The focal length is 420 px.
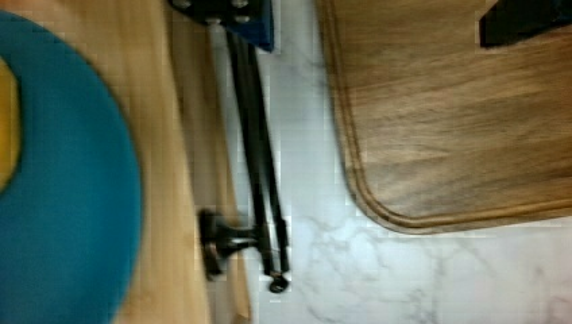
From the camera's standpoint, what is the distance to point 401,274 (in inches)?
14.63

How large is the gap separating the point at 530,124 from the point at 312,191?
0.20 metres

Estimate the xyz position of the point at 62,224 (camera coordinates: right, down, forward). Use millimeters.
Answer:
(-142, 42, 258)

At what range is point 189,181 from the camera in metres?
0.26

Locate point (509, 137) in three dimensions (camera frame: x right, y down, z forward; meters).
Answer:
(0.185, -0.017, 0.356)

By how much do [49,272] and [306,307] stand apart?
0.21 metres

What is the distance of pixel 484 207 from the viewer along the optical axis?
0.35 m

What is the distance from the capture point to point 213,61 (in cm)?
39.7

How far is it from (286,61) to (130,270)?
0.23 metres

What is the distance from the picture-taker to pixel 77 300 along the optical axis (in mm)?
249

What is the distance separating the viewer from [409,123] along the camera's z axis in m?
0.36

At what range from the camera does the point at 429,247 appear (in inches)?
14.59

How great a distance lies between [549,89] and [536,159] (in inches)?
2.41

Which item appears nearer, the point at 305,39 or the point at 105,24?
the point at 105,24

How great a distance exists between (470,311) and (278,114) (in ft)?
0.80

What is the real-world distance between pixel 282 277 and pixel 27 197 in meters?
0.17

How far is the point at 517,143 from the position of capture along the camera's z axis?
0.35m

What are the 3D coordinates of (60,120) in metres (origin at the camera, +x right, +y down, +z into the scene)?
(-0.145, -0.023, 0.260)

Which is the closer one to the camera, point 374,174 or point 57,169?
point 57,169

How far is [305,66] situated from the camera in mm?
390

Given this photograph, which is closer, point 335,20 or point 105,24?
point 105,24
